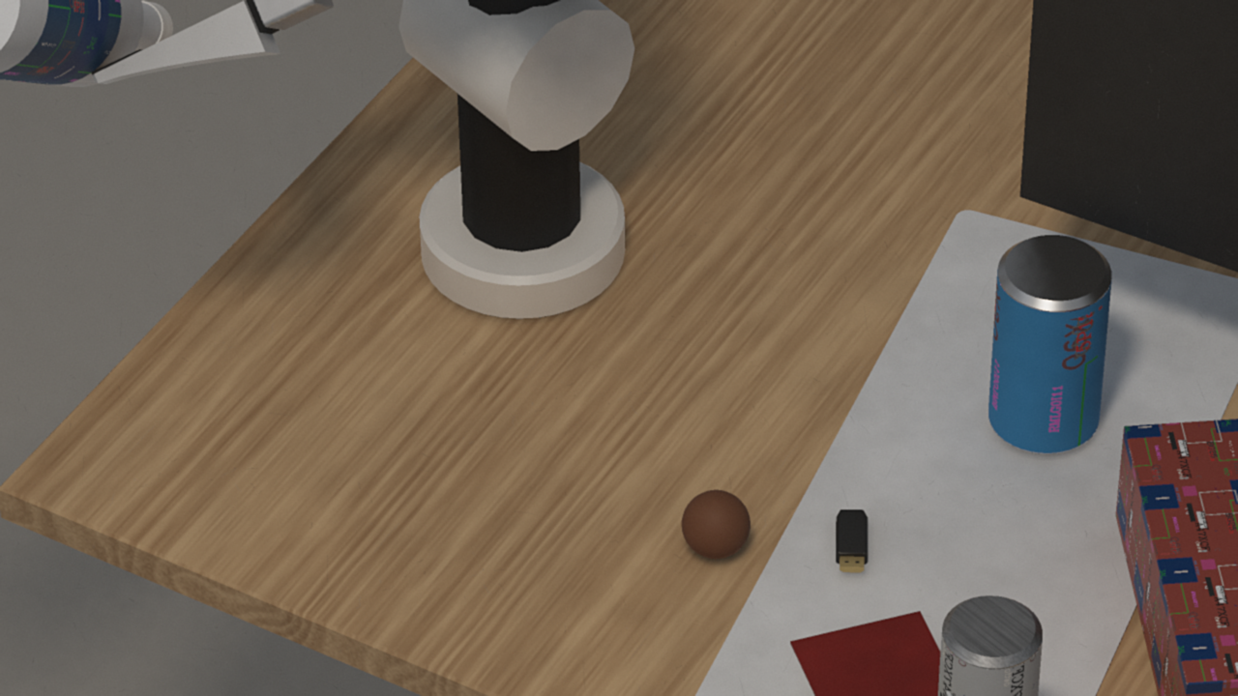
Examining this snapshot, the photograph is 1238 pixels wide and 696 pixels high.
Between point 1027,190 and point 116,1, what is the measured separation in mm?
568

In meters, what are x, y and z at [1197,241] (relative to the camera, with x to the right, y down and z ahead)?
(0.335, -0.062, 2.574)

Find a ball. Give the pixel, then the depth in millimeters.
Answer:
(716, 524), 2543 millimeters

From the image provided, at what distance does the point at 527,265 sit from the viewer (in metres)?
2.708

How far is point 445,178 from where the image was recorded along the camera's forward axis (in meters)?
2.769

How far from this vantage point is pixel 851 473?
8.592 feet

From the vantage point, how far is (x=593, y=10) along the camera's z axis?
2600mm

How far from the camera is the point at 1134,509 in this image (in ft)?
8.283

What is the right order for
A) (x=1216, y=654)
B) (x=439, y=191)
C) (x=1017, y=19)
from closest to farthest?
1. (x=1216, y=654)
2. (x=439, y=191)
3. (x=1017, y=19)

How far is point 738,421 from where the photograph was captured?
2655mm

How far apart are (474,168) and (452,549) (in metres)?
0.251

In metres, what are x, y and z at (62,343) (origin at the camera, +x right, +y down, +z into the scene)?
(-0.485, -0.004, 3.879)

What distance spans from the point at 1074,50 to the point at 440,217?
434 millimetres

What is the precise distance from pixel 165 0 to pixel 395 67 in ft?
0.804

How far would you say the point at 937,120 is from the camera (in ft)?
9.387

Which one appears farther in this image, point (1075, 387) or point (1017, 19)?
point (1017, 19)

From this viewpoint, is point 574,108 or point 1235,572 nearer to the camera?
point 1235,572

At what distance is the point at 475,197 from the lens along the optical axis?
270.4 cm
